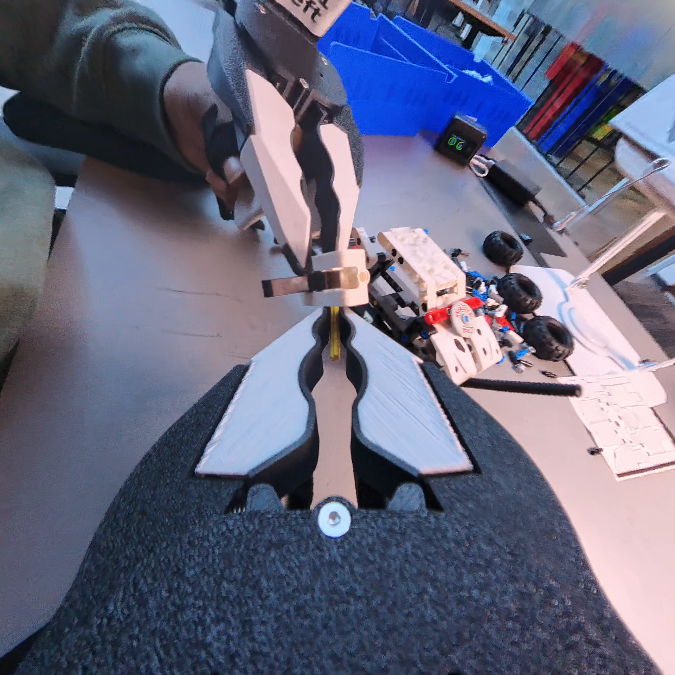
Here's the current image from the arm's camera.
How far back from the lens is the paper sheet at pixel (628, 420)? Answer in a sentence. The depth is 12.5 in.
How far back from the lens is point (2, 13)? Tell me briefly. About 7.3 in from the camera.
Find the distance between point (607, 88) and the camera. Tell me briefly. 131.1 in or so.
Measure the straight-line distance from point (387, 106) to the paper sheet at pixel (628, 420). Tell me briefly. Looks like 21.1 in.
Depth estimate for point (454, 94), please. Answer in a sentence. I'd estimate 21.4 in.
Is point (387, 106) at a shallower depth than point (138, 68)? no
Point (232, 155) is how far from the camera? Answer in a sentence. It's 6.1 in away.
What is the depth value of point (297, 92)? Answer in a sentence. The depth is 6.3 in.
